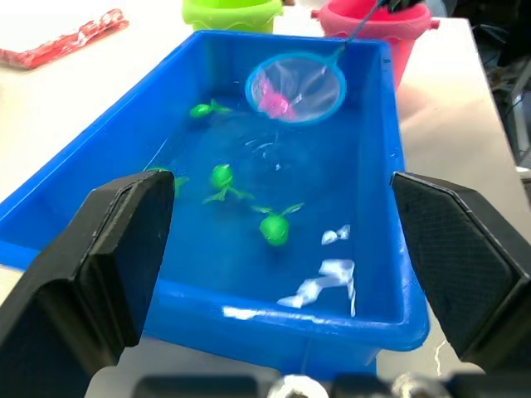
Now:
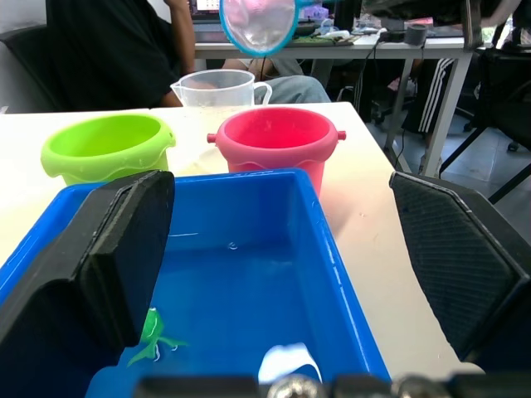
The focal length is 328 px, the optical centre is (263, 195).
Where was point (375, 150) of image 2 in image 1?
[475, 62]
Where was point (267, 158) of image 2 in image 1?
[359, 30]
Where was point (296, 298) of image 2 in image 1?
[353, 146]
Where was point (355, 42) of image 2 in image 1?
out of view
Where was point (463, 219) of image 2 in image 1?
on the gripper
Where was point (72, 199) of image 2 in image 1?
[200, 39]
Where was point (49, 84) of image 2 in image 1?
out of view
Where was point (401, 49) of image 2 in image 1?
out of view
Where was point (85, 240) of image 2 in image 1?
on the gripper
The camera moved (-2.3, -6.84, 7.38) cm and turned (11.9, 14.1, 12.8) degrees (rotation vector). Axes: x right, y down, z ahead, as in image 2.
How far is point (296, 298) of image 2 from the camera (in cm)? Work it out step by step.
Match in image 1: (353, 146)
Lens distortion: small
Without the rotation = (353, 146) rotated by (-11.9, -14.1, -12.8) degrees = (265, 206)
Shift in y = 206 − 298 = -92 px
Pixels from centre = 206 − 195 = 11 px
Depth = (focal length × move down − pixels from centre × move ahead) / shift = (328 × (-6.84) − 11 × 7.38) / (-92) = (-2243.52 − 81.18) / (-92) = -2324.7 / (-92) = 25.3 cm
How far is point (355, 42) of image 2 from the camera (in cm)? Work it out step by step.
Match in image 1: out of view, so can't triangulate
Depth ≈ 110.0 cm
